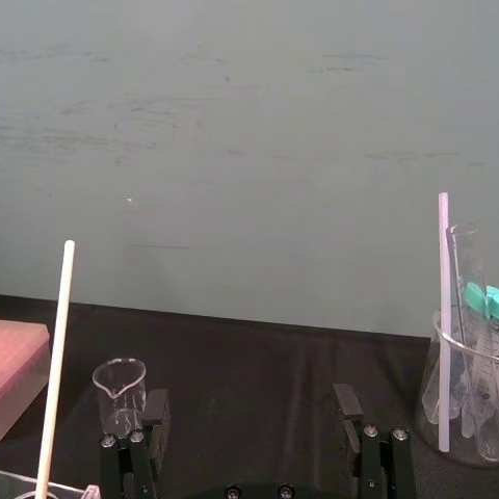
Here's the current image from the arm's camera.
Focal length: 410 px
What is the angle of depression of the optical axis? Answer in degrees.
Roughly 21°
